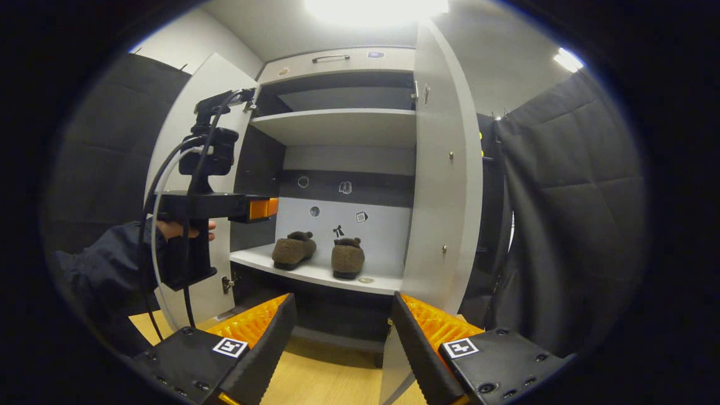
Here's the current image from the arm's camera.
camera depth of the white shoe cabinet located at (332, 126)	54.3 cm
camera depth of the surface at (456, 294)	13.7 cm
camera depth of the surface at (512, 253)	80.8 cm
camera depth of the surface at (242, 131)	47.9 cm
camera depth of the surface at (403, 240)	66.8 cm
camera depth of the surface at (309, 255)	56.0 cm
